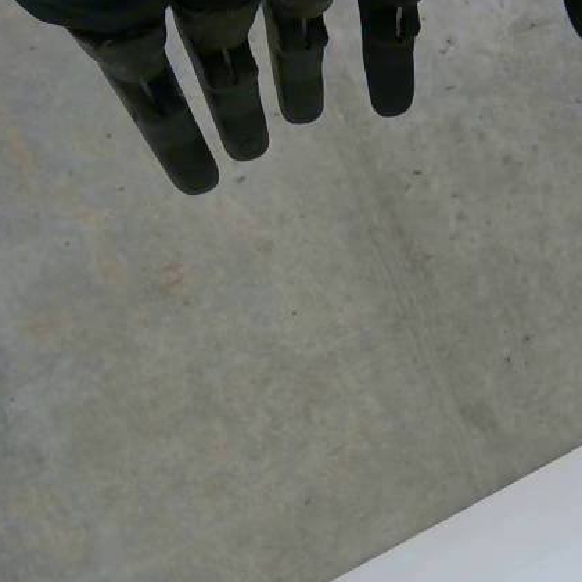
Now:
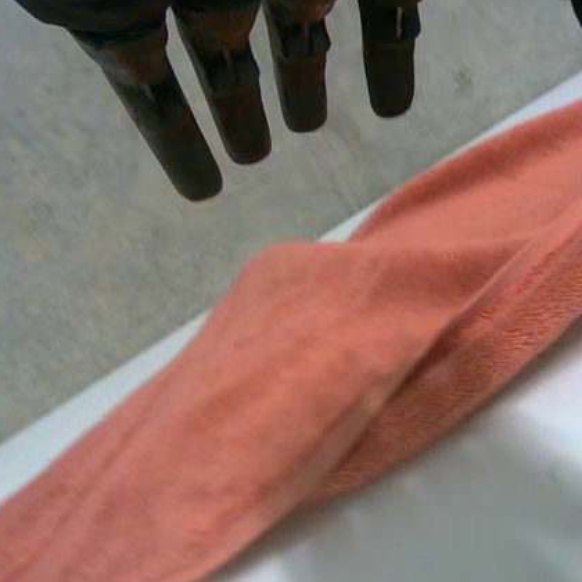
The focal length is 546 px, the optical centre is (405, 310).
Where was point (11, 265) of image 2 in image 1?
[190, 521]
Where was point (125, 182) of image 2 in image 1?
[293, 457]
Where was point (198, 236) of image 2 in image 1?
[343, 508]
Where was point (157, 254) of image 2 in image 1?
[305, 521]
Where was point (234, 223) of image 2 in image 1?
[375, 499]
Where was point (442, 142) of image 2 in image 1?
[572, 435]
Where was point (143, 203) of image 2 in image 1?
[303, 476]
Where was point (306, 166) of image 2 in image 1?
[446, 452]
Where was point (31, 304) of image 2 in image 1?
[196, 556]
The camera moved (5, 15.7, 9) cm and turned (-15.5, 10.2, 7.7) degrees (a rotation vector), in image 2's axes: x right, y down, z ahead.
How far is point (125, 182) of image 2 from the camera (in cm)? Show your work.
Match in image 1: (293, 457)
Lens distortion: small
Corrected for the turn = (293, 457) rotated by (15.5, -10.2, -7.7) degrees = (205, 330)
Parallax in y = 330 - 182 = 148 px
Pixels from centre = 330 - 310 = 20 px
Depth = (focal length * move down - pixels from centre * move ahead) / parallax = (546 * 15.7 - 20 * 9) / 148 = (8572.2 - 180) / 148 = 8392.2 / 148 = 56.7 cm
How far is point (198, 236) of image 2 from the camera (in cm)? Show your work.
Match in image 1: (343, 508)
Lens distortion: small
Corrected for the turn = (343, 508) rotated by (15.5, -10.2, -7.7) degrees = (265, 369)
Parallax in y = 369 - 236 = 133 px
Pixels from centre = 369 - 310 = 59 px
Depth = (focal length * move down - pixels from centre * move ahead) / parallax = (546 * 15.7 - 59 * 9) / 133 = (8572.2 - 531) / 133 = 8041.2 / 133 = 60.5 cm
